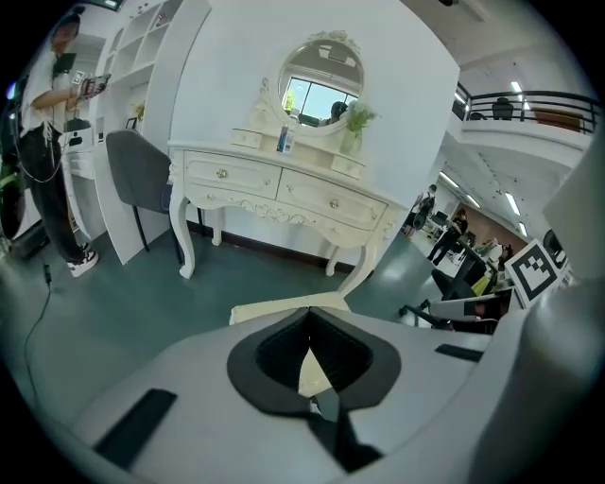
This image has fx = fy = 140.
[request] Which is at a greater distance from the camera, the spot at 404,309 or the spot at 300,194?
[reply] The spot at 404,309.
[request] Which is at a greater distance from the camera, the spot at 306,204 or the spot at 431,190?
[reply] The spot at 431,190.
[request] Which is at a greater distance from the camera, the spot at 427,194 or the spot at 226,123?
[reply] The spot at 427,194.
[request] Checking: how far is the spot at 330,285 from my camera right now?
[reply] 110.5cm.
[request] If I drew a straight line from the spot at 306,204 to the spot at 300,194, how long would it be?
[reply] 4.4cm.
